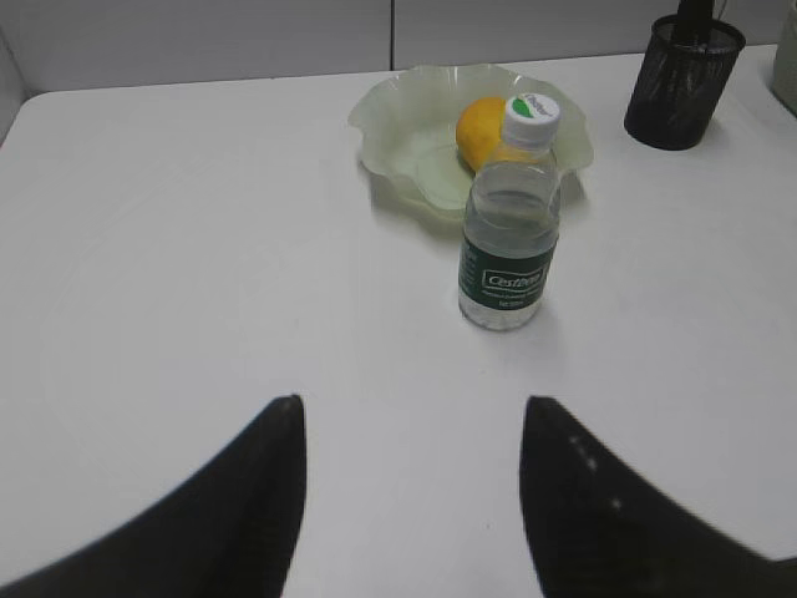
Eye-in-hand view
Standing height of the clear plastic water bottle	16.9cm
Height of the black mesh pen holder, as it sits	9.7cm
